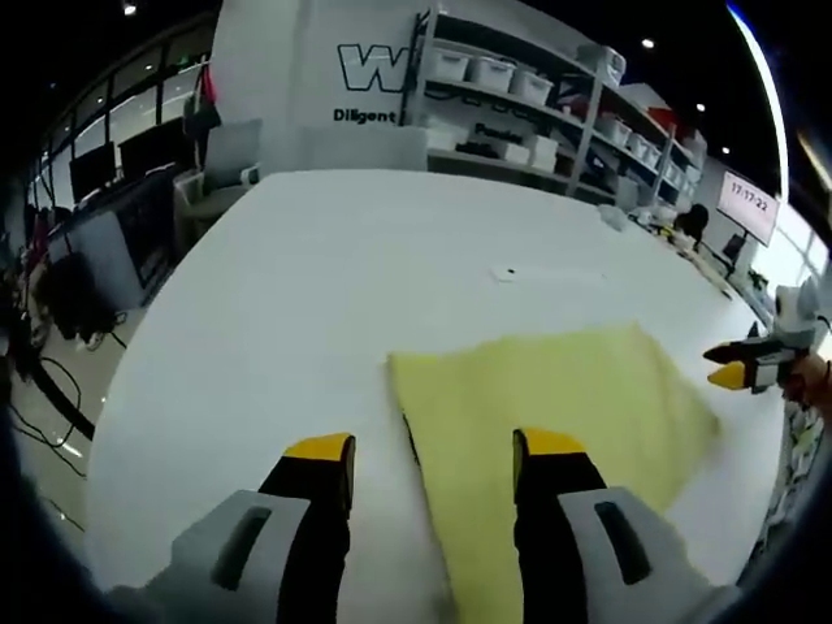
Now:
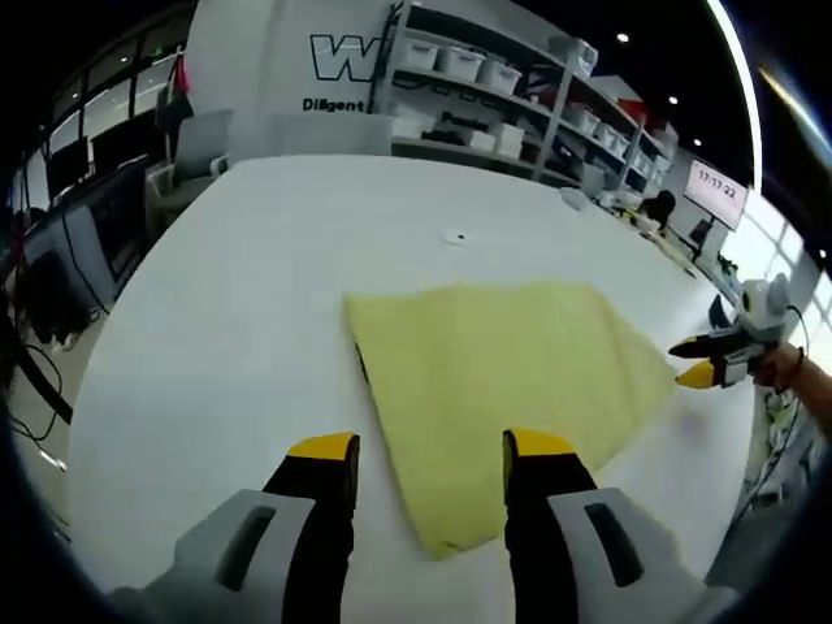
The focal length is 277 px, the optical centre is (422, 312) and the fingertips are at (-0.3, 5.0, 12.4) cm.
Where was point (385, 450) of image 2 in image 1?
[427, 512]
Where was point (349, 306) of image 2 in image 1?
[394, 368]
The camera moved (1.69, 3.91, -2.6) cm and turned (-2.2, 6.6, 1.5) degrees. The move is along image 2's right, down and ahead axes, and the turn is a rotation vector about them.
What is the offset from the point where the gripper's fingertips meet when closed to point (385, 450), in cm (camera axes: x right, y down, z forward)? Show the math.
In image 1: (427, 512)
Lens distortion: too large to triangulate
Estimated depth: about 15.8 cm
Right of the camera: about -2.3 cm
Down from the camera: about 8.7 cm
From the fingertips = (right, down, depth) - fingertips = (-2.3, 8.7, 15.8) - (-0.3, 5.0, 12.4) = (-2.0, 3.7, 3.4) cm
Between the fingers? no
